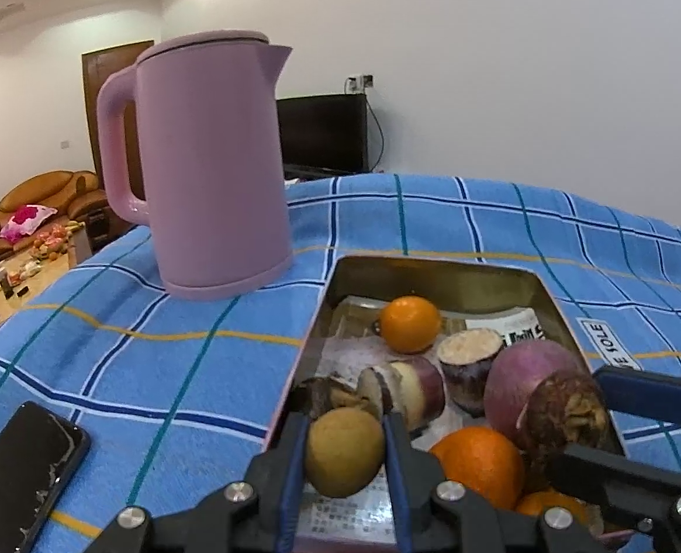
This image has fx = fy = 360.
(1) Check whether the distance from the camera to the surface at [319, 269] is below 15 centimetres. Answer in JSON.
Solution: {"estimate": false}
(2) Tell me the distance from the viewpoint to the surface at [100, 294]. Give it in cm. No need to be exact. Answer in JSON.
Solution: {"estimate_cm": 27}
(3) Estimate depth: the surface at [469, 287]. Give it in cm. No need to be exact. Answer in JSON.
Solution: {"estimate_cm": 26}
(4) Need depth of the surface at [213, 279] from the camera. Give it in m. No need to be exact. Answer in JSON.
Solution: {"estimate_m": 0.30}
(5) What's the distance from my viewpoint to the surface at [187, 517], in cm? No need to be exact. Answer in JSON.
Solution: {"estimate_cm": 6}
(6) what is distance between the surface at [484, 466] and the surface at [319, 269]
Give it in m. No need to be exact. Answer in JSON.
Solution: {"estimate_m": 0.25}
